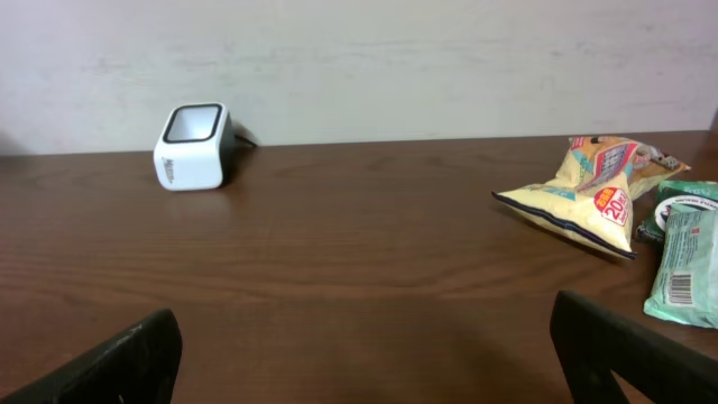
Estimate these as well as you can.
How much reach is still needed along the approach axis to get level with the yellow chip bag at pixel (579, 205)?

Approximately 23.6 centimetres.

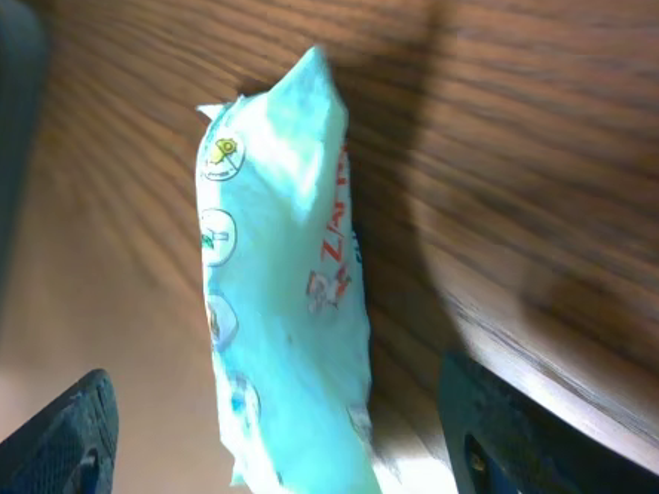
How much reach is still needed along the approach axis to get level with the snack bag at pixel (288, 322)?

Approximately 2.2 centimetres.

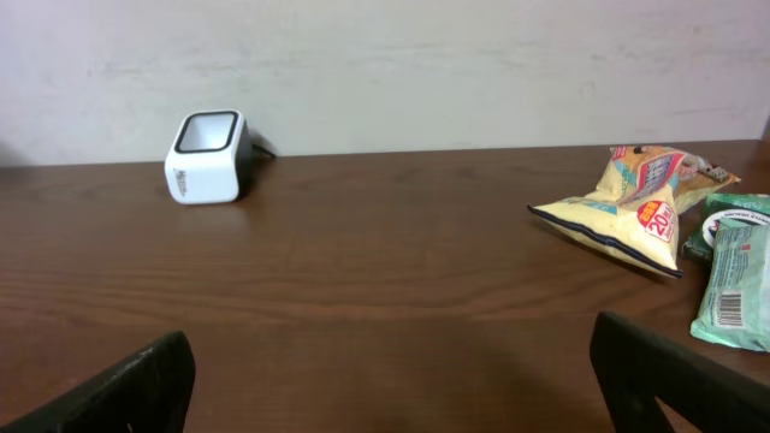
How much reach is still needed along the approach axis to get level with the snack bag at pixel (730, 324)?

Approximately 14.9 centimetres.

